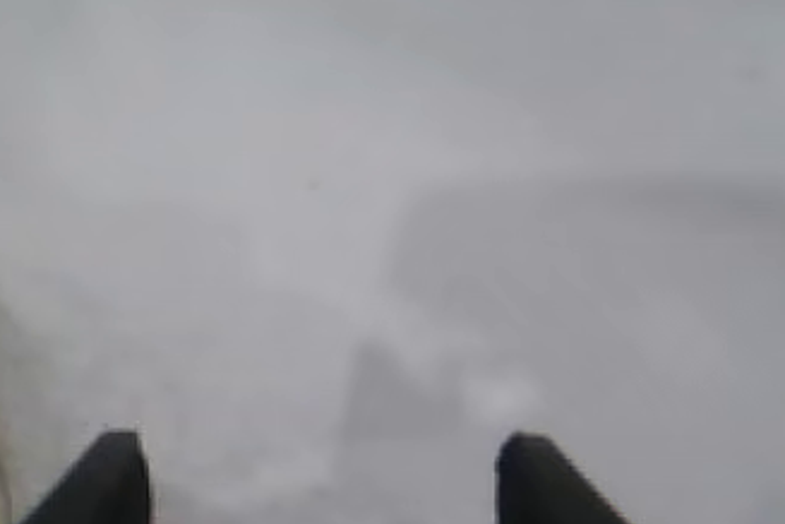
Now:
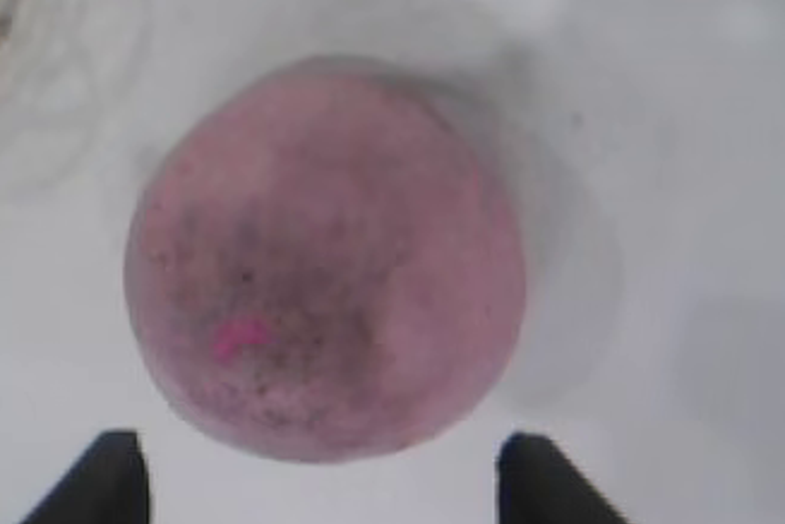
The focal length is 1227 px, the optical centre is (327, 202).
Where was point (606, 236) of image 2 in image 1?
out of view
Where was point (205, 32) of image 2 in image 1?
out of view
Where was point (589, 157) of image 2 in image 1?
out of view
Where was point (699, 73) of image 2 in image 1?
out of view
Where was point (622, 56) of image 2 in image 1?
out of view
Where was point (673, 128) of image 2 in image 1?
out of view
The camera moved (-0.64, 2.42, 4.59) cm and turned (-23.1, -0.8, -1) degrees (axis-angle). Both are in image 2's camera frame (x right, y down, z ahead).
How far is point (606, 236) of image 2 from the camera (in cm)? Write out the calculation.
Match in image 1: out of view, so can't triangulate
Estimated depth: about 20.7 cm
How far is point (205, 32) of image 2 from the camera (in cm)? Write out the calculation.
Match in image 1: out of view, so can't triangulate
Estimated depth: about 21.4 cm
